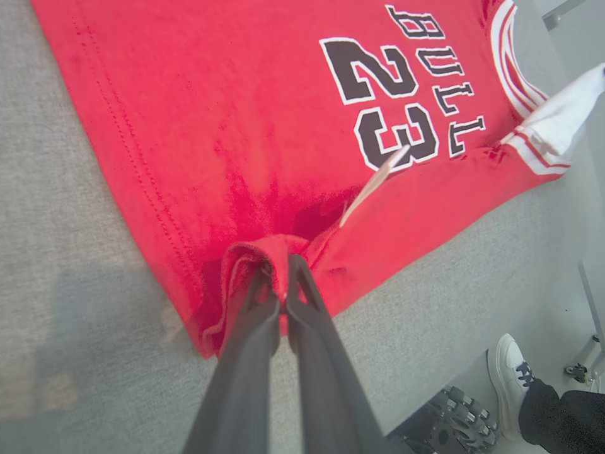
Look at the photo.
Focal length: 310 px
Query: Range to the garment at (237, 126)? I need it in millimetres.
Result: about 155 mm
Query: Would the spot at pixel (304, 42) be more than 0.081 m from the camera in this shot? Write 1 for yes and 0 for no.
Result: 1
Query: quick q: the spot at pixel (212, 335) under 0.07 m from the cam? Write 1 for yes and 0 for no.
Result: 0
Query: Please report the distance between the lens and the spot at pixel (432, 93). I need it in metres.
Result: about 0.245 m
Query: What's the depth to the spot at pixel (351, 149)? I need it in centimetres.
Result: about 19.4 cm
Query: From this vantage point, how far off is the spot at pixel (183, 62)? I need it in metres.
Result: about 0.144 m
